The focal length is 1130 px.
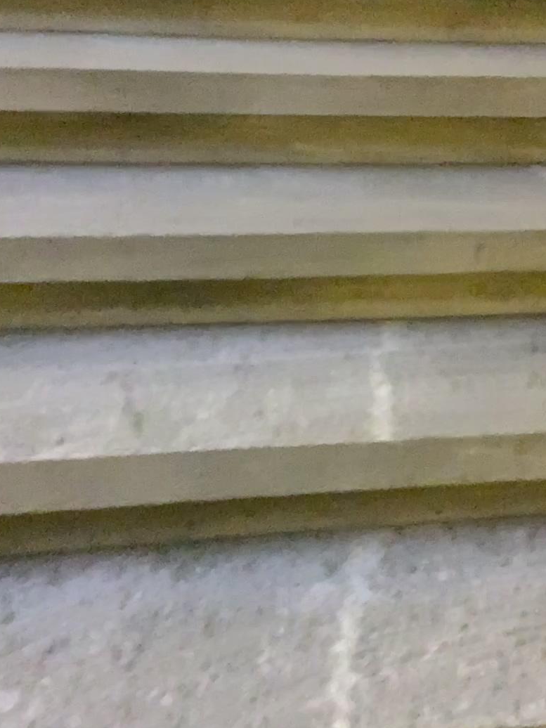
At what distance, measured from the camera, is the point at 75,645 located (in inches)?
47.0

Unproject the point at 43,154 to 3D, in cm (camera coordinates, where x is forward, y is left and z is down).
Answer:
(176, 35, -32)

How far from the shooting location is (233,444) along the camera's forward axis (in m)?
1.30

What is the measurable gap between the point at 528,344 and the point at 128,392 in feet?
1.89

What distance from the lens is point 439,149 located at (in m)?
1.90

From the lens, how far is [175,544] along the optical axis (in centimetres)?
136

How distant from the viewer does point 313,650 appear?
1.19 metres

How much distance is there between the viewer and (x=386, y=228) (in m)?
1.56

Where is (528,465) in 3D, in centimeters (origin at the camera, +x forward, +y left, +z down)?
(138, -32, 13)

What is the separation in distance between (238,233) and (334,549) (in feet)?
1.48

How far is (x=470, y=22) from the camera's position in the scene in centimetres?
215

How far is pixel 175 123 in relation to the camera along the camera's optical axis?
187 cm

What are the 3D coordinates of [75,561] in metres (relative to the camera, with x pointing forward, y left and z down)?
(1.32, 0.23, 0.23)

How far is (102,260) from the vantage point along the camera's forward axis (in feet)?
4.97
